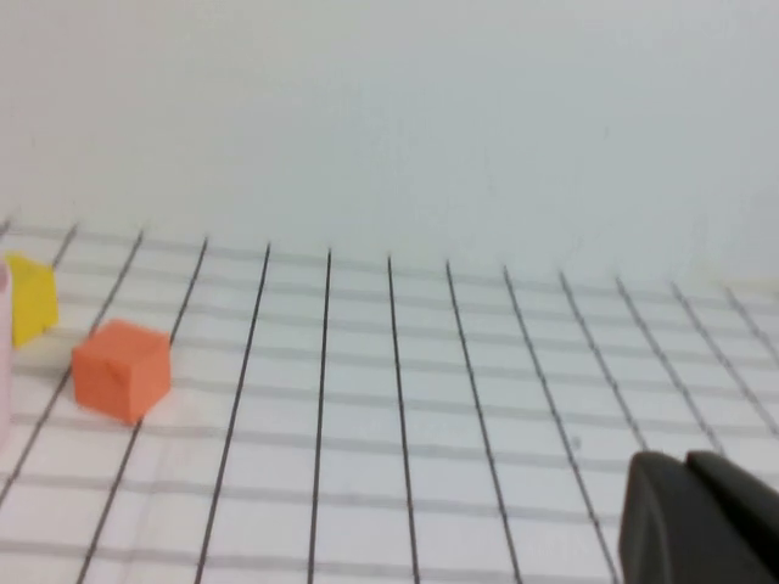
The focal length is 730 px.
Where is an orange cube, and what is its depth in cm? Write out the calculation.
Location: (123, 361)
Endpoints: (72, 355), (170, 385)
Size in the image = sqrt((170 - 72)**2 + (385 - 355)**2) = 102 px
True size ~ 5.1 cm
Depth = focal length * true size / size in the image = 730 * 5.1 / 102 = 36.5 cm
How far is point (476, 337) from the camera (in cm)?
48.7
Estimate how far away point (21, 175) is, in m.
0.518
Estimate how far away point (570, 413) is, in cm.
43.7
